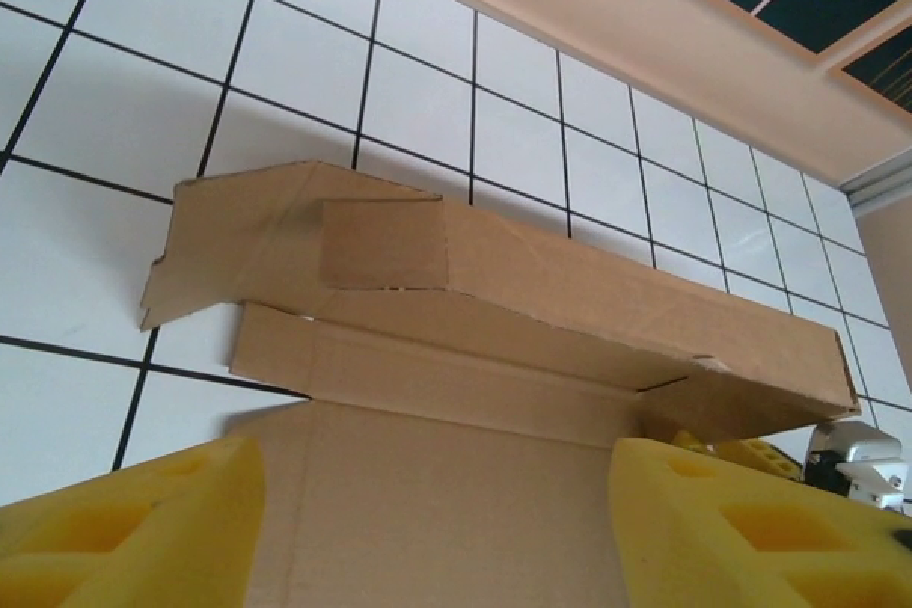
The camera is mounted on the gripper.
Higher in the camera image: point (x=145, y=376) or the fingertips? point (x=145, y=376)
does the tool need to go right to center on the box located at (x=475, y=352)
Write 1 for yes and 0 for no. 1
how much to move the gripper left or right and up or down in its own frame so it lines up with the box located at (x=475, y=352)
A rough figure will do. right 3 cm and down 17 cm
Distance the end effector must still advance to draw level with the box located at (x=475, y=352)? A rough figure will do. roughly 26 cm
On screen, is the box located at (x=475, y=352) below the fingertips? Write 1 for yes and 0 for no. 0
